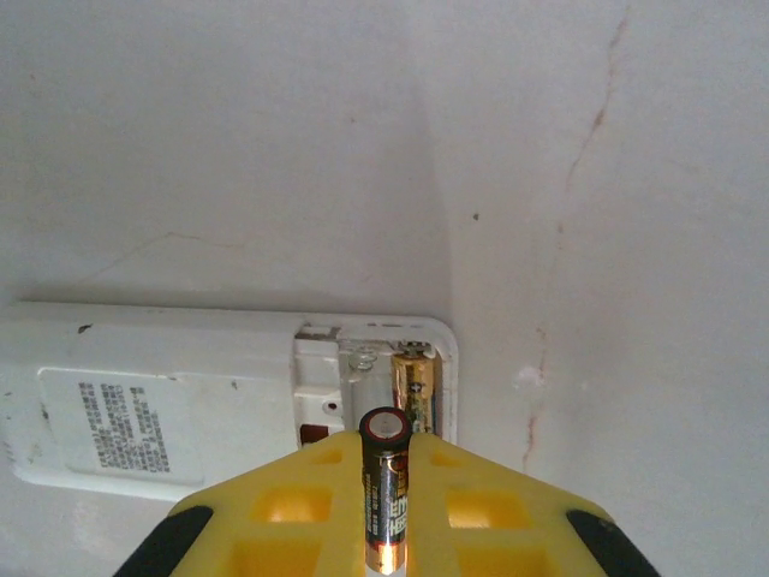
Which side of the image has the remote control at [180, 397] in it, right or left? -> left
In this frame rotated by 180 degrees, is the remote control at [180, 397] to the right or left of the seated battery at [415, 391]? -> right
